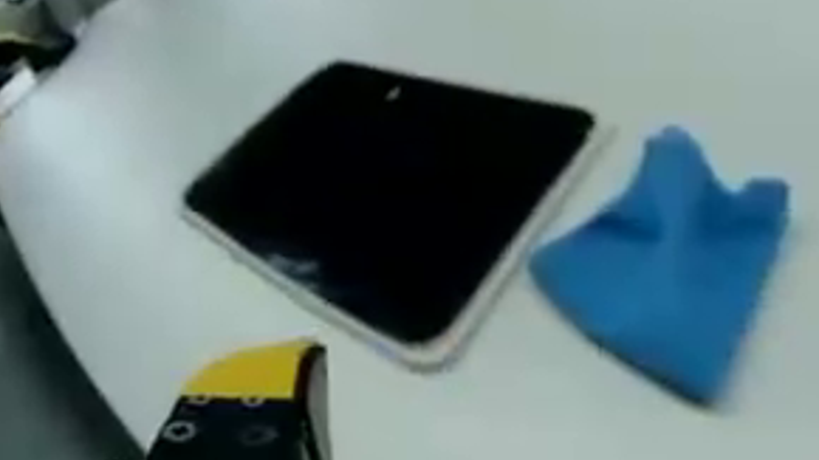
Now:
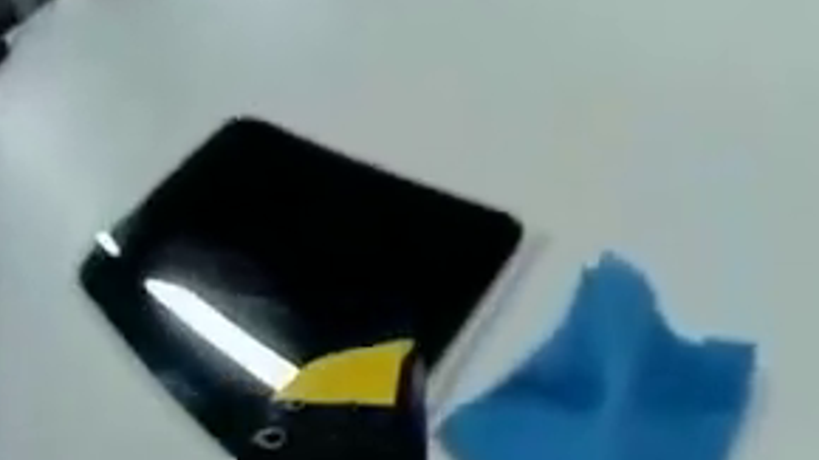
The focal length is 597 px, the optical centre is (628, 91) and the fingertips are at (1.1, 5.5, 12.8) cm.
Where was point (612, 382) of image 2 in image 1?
[670, 222]
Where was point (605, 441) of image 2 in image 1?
[665, 267]
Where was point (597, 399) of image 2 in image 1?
[659, 234]
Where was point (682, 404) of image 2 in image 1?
[730, 235]
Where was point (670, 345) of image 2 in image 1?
[717, 194]
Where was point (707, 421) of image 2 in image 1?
[751, 248]
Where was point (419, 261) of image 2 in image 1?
[506, 150]
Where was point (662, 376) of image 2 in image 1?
[712, 215]
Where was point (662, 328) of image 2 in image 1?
[711, 181]
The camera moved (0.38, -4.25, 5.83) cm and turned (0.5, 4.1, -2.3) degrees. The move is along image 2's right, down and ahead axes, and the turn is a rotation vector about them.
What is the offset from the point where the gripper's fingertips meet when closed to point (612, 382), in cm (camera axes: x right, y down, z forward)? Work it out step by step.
In image 1: (670, 222)
Lens distortion: too large to triangulate
Depth by eye: about 18.2 cm
Right of the camera: about -0.5 cm
Down from the camera: about 9.7 cm
From the fingertips = (right, down, depth) - fingertips = (-0.5, 9.7, 18.2) - (1.1, 5.5, 12.8) = (-1.6, 4.2, 5.4) cm
Between the fingers? no
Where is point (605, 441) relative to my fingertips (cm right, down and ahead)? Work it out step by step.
In image 1: (665, 267)
Lens distortion: too large to triangulate
Depth by eye: about 16.8 cm
Right of the camera: about -0.7 cm
Down from the camera: about 11.3 cm
From the fingertips = (right, down, depth) - fingertips = (-0.7, 11.3, 16.8) - (1.1, 5.5, 12.8) = (-1.8, 5.8, 4.0) cm
Between the fingers? no
